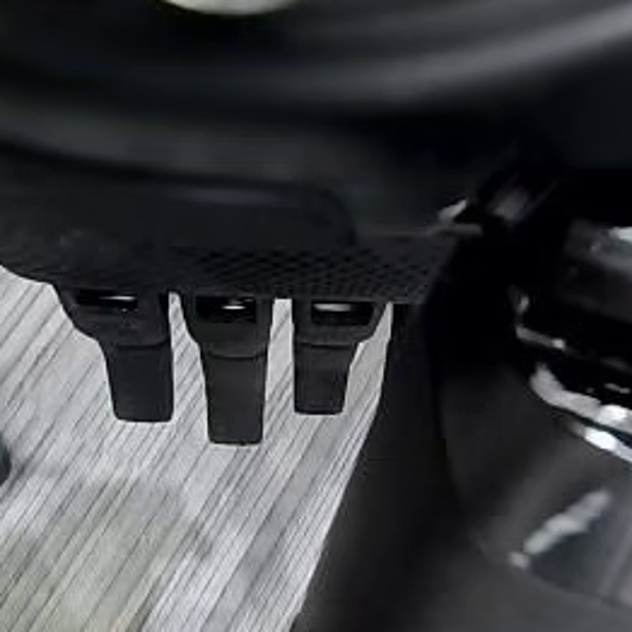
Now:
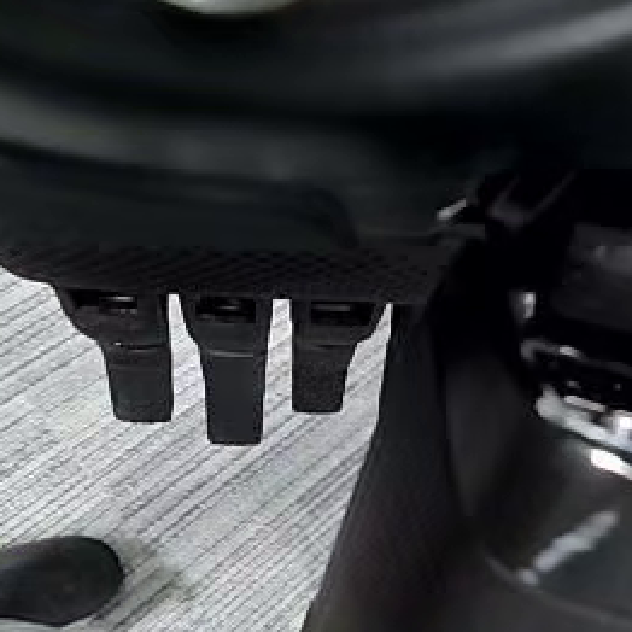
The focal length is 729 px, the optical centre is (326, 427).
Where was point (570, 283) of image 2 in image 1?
on the gripper
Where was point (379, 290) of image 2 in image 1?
on the gripper
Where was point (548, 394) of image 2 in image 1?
on the gripper
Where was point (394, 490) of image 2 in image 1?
on the gripper
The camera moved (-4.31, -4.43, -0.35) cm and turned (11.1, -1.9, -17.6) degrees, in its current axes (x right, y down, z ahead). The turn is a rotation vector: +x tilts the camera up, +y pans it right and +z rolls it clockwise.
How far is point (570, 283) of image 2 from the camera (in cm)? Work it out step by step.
Same point in image 1: it moves with the camera, so can't triangulate
Estimated depth ≈ 6.6 cm
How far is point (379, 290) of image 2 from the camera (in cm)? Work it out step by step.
Same point in image 1: it moves with the camera, so can't triangulate
Estimated depth ≈ 8.5 cm
